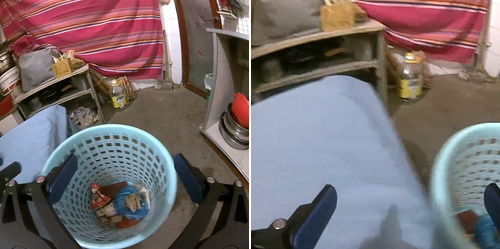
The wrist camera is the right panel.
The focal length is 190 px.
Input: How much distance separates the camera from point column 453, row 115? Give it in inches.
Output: 44.7
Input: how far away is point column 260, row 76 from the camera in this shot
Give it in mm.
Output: 888
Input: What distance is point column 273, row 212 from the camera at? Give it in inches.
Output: 7.8
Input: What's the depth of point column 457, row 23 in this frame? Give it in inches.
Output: 47.7
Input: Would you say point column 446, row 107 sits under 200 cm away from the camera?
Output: yes
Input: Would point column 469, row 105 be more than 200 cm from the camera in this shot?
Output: no
